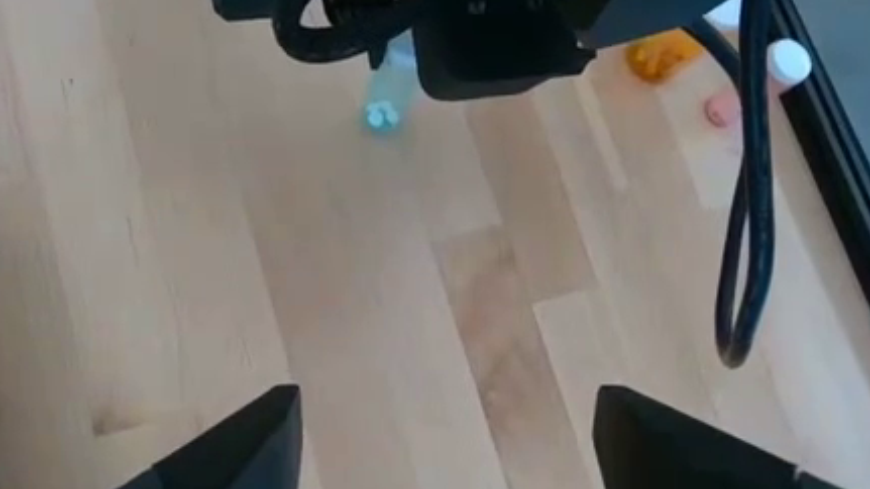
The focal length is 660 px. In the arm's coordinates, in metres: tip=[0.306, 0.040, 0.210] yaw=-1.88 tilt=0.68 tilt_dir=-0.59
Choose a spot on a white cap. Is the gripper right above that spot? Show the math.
White cap: at (790, 61)
Where the gripper would land: (307, 476)
Offset right in the picture ≈ 0.270 m
Offset up in the picture ≈ 0.239 m
Picture right, in the arm's axes = (cos(yaw), sin(yaw)) = (cos(-1.88), sin(-1.88)) = (-0.304, -0.953)
Picture up, in the arm's axes = (-sin(yaw), cos(yaw)) = (0.953, -0.304)
Move = offset right × picture right + offset up × picture up = 0.270 × (-0.304, -0.953) + 0.239 × (0.953, -0.304) = (0.146, -0.330) m
Target = tip + move = (0.306, 0.040) + (0.146, -0.330) = (0.452, -0.290) m
Distance to move = √(0.146² + (-0.330)²) = 0.361 m
Lined up (within 0.02 m)? 0.361 ≥ 0.02, so no
